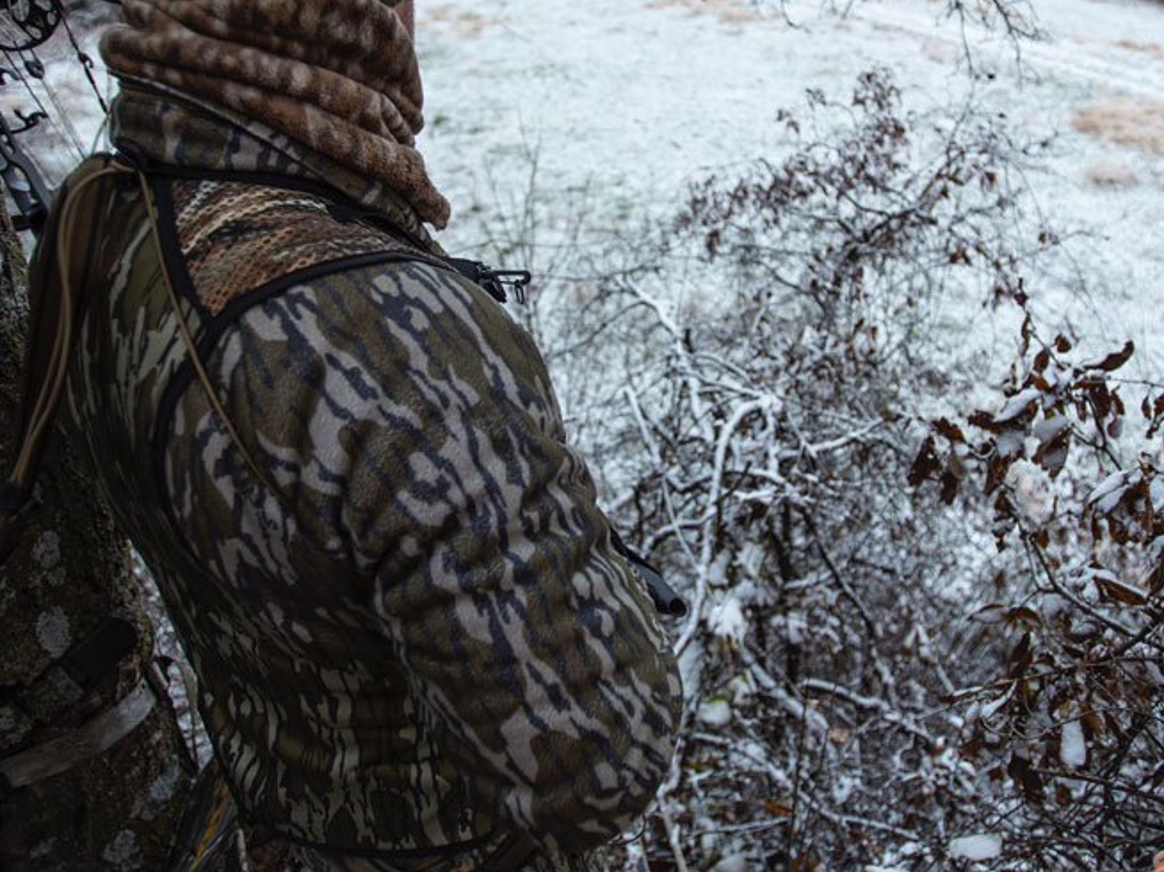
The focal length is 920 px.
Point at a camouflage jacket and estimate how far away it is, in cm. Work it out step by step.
Location: (378, 515)
Edge pixels: (121, 98), (559, 851)
Size in pixels = √((559 - 121)² + (851 - 98)²) = 871 px
Real size ≈ 62.0 cm
Depth = focal length · real size / size in pixels = 920 · 62.0 / 871 = 65.5 cm
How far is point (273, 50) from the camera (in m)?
0.675
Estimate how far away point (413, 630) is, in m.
0.636
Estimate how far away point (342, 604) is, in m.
0.653
